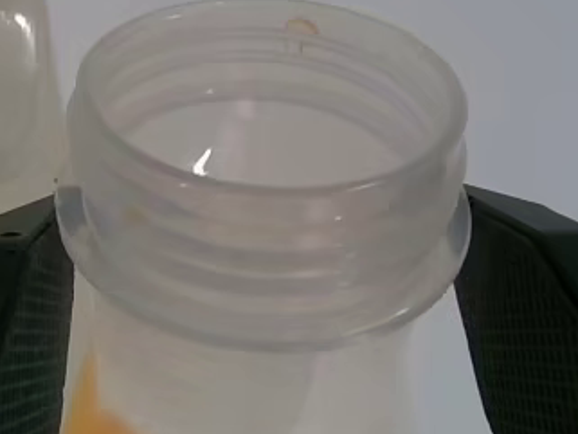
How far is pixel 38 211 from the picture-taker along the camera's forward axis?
7.8 centimetres

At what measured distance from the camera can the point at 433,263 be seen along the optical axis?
0.089 meters

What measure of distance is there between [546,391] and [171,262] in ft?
0.134

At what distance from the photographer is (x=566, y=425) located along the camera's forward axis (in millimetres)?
74

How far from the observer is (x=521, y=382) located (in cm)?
8.2

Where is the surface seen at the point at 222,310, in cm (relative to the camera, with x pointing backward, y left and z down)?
(-8.0, 0.7, 1.0)

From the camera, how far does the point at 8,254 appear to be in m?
0.072

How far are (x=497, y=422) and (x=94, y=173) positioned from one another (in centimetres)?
5.5

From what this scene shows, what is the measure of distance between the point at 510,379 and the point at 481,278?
0.012 meters

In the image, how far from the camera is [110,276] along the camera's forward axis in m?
0.080

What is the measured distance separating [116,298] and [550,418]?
0.047 metres

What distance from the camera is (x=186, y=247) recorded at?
0.079 metres

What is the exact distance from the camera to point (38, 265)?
0.242 feet

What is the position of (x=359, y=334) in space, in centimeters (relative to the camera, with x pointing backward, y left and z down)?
(-8.6, -0.8, 1.3)

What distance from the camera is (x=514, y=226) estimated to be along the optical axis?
8.3cm

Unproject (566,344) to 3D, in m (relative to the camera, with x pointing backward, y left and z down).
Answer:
(-0.073, -0.027, 0.012)
